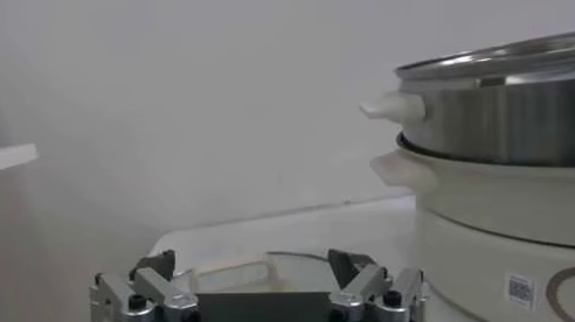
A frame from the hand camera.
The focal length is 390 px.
To pick up the cream handle at <399, 169>, how wide is it across?
2.7 cm
How far is the cream handle at <399, 169> from me, looking through this camera?
[1] 21.5 cm [2] 35.3 cm
2
